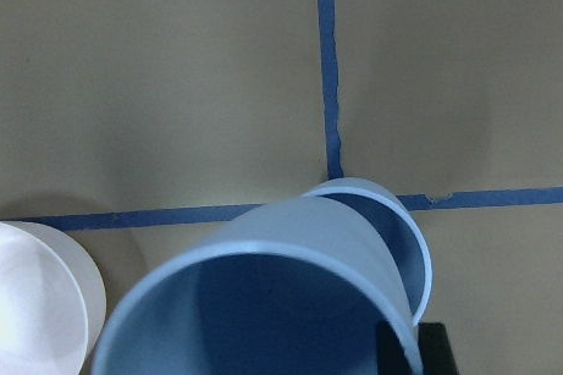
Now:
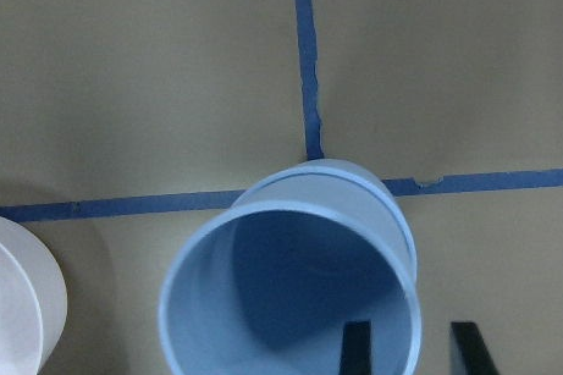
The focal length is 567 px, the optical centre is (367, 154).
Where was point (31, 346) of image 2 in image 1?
[72, 345]
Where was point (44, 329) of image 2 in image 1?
[88, 326]
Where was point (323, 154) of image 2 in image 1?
[342, 172]
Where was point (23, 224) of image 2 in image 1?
[68, 232]
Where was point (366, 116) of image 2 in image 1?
[383, 137]
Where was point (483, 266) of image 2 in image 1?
[488, 276]
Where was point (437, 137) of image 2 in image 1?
[447, 157]
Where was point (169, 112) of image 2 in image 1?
[203, 132]
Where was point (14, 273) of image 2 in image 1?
[58, 277]
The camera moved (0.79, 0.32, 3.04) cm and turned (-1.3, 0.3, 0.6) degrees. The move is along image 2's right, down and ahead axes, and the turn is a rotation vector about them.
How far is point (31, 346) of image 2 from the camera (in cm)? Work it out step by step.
In image 1: (72, 345)
Lens distortion: small
Corrected for the turn = (72, 345) rotated by (1.3, -0.3, -0.6) degrees = (72, 334)
Parallax in x = 72 - 31 = 41 px
Pixels from centre = 72 - 367 = -295 px
Depth = (focal length * move right - pixels from centre * move ahead) / parallax = (567 * 0.79 - (-295) * 3.04) / 41 = (447.93 - (-896.8)) / 41 = 1344.73 / 41 = 32.8 cm
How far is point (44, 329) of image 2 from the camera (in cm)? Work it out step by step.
In image 1: (88, 326)
Lens distortion: small
Corrected for the turn = (88, 326) rotated by (1.3, -0.3, -0.6) degrees = (88, 315)
Parallax in x = 88 - 44 = 44 px
Pixels from centre = 88 - 367 = -279 px
Depth = (focal length * move right - pixels from centre * move ahead) / parallax = (567 * 0.79 - (-279) * 3.04) / 44 = (447.93 - (-848.16)) / 44 = 1296.09 / 44 = 29.5 cm
